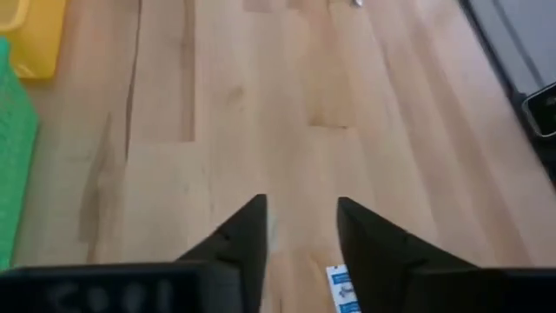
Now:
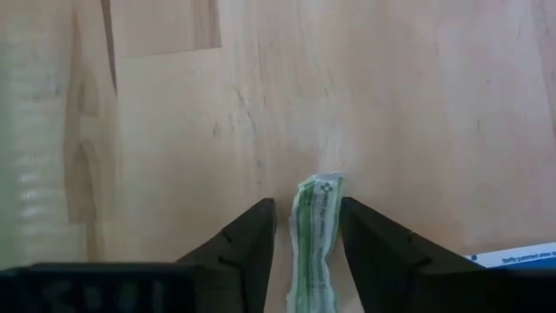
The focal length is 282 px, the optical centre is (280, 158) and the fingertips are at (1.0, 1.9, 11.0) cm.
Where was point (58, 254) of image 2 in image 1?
[65, 262]
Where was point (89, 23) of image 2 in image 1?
[117, 120]
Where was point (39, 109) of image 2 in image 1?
[74, 167]
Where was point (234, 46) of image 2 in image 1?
[202, 140]
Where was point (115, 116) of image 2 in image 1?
[123, 175]
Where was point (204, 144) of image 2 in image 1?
[178, 197]
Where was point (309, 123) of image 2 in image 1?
[242, 186]
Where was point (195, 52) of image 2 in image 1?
[180, 143]
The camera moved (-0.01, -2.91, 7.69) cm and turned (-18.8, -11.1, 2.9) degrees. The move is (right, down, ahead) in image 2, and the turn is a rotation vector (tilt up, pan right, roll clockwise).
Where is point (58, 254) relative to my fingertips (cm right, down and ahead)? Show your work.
Same point in image 1: (65, 262)
Lens distortion: small
With the camera's turn undone = (65, 262) rotated by (18.8, 11.1, -2.9) degrees = (153, 167)
Disparity in x = 153 − 58 = 95 px
Pixels from centre = 153 − 280 = -127 px
Depth = (focal length × move right − pixels from centre × move ahead) ÷ disparity = (282 × (-0.01) − (-127) × 7.69) ÷ 95 = (-2.82 − (-976.63)) ÷ 95 = 973.81 ÷ 95 = 10.3 cm
Right of the camera = (x − centre x) × depth ÷ focal length = (58 − 280) × 10.3 ÷ 282 = -8.1 cm
Down from the camera = (y − centre y) × depth ÷ focal length = (254 − 158) × 10.3 ÷ 282 = 3.5 cm
Offset = (right, down, depth) − fingertips = (-8.1, 3.5, 10.3) − (1.0, 1.9, 11.0) = (-9.1, 1.6, -0.7) cm
Would closing now pinch that exact spot? no
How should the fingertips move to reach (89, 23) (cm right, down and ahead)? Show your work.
Same point in image 1: (117, 120)
Lens distortion: small
With the camera's turn undone = (117, 120) rotated by (18.8, 11.1, -2.9) degrees = (168, 33)
Disparity in x = 168 − 89 = 79 px
Pixels from centre = 168 − 280 = -112 px
Depth = (focal length × move right − pixels from centre × move ahead) ÷ disparity = (282 × (-0.01) − (-112) × 7.69) ÷ 79 = (-2.82 − (-861.28)) ÷ 79 = 858.46 ÷ 79 = 10.9 cm
Right of the camera = (x − centre x) × depth ÷ focal length = (89 − 280) × 10.9 ÷ 282 = -7.4 cm
Down from the camera = (y − centre y) × depth ÷ focal length = (23 − 158) × 10.9 ÷ 282 = -5.2 cm
Offset = (right, down, depth) − fingertips = (-7.4, -5.2, 10.9) − (1.0, 1.9, 11.0) = (-8.4, -7.1, -0.1) cm
Would closing now pinch that exact spot? no
